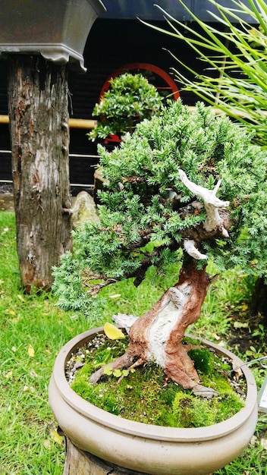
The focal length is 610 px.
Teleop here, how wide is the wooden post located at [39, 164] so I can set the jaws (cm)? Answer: Just about 18.6 cm.
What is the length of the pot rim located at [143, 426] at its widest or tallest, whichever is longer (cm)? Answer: Roughly 38.8 cm.
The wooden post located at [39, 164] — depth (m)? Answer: Roughly 2.052 m.
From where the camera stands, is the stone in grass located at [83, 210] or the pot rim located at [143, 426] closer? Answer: The pot rim, by the look of it.
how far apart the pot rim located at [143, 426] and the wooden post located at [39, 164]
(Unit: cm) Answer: Estimated: 111.1 cm.
